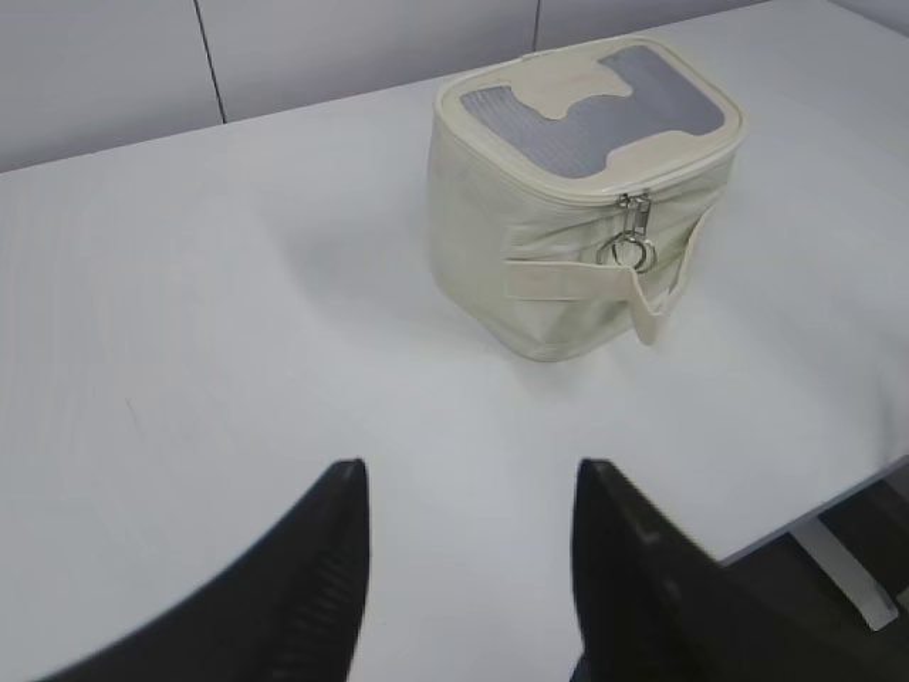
viewer distance to the bag near (583, 157) (centimeters) = 40
estimated width of the bag near (583, 157) (centimeters) = 18
